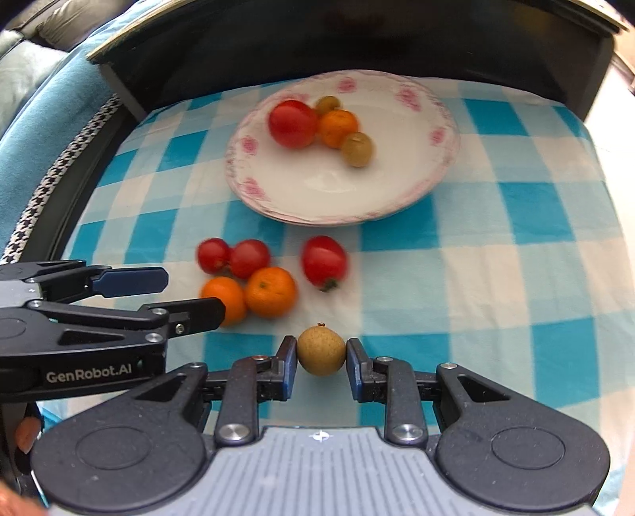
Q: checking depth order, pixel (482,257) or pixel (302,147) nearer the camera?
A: Pixel (482,257).
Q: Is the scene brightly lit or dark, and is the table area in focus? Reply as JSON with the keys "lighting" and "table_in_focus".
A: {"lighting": "bright", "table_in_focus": true}
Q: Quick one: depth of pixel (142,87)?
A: About 303 mm.
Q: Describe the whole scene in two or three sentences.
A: A black and grey gripper reaches over a table covered with a blue and white checked cloth, with a small round tan fruit between its fingertips. Several small red and orange fruits lie on the cloth, and a white plate with pink floral decoration holds more small fruits. A blue cushioned seat is partly visible at the upper left.
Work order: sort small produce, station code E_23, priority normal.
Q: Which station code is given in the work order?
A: E_23
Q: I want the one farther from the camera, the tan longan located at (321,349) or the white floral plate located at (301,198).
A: The white floral plate.
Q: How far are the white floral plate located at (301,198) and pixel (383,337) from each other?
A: About 115 mm.
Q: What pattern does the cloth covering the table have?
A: Checked (gingham-style)
